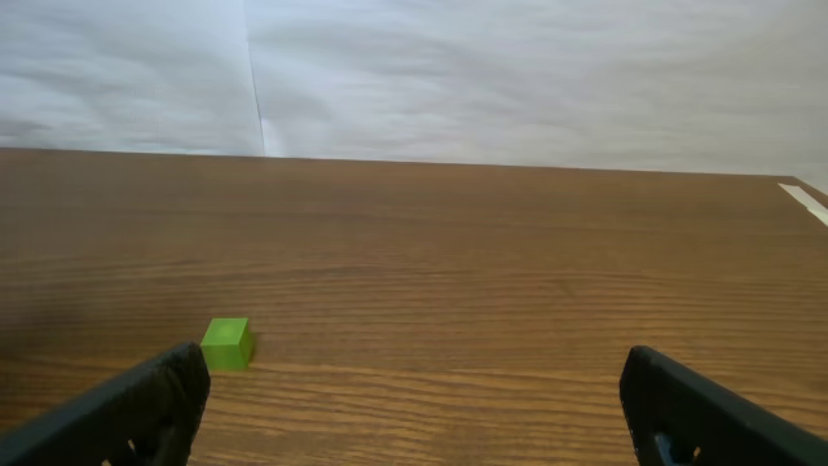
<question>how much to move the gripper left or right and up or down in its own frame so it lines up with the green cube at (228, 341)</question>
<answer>13.3 cm left; 13.2 cm down.</answer>
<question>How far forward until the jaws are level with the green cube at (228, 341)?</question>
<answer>15.3 cm.</answer>
